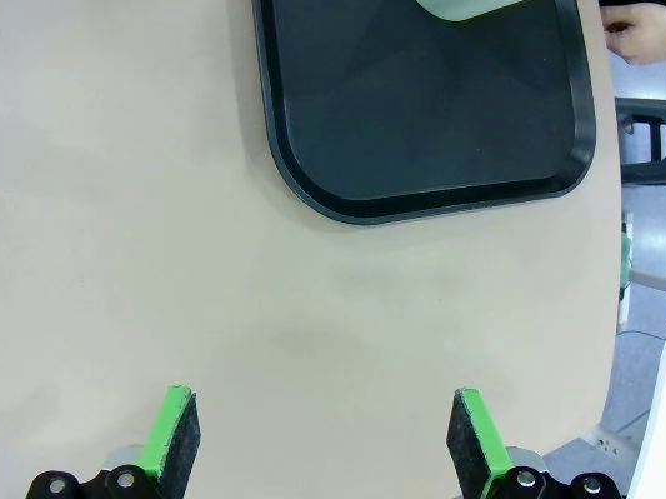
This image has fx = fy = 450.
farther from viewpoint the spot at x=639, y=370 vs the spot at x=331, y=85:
The spot at x=639, y=370.
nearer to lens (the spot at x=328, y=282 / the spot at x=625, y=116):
The spot at x=328, y=282.
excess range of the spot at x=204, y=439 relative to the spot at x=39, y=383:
4.2 centimetres.
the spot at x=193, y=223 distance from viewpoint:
25.6 centimetres.
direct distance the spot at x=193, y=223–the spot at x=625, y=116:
175.1 centimetres.
